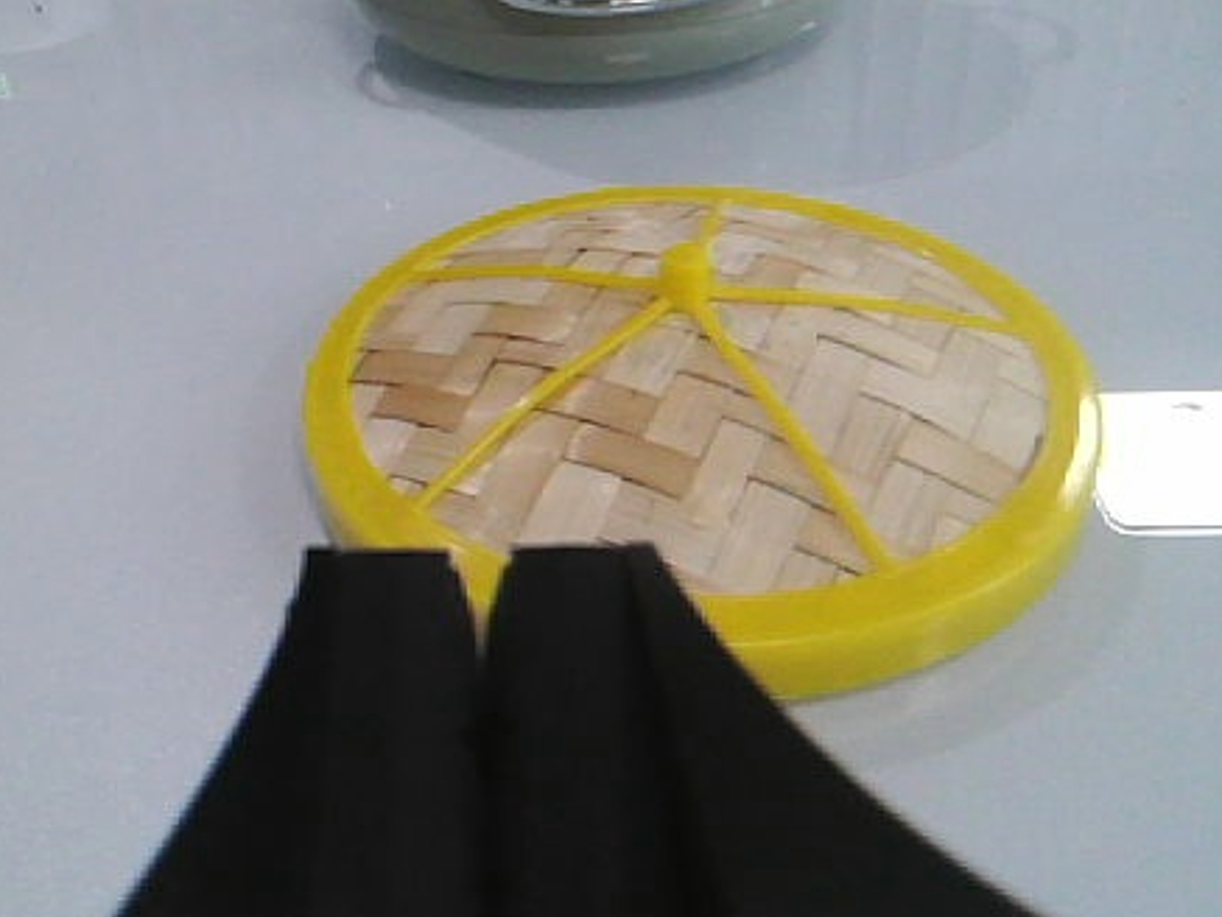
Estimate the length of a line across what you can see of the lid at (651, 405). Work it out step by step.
Real span ≈ 21.2 cm
Edges: (338, 318), (1081, 526)
Span in pixels = √((1081 − 338)² + (526 − 318)²) = 772 px
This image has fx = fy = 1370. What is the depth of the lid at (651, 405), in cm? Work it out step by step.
Depth = focal length × real span ÷ span in pixels = 1370 × 21.2 ÷ 772 = 37.6 cm
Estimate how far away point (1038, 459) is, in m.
0.34
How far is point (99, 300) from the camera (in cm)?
48.3
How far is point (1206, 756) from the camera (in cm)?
29.0
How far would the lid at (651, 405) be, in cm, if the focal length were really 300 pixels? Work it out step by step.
Depth = focal length × real span ÷ span in pixels = 300 × 21.2 ÷ 772 = 8.2 cm
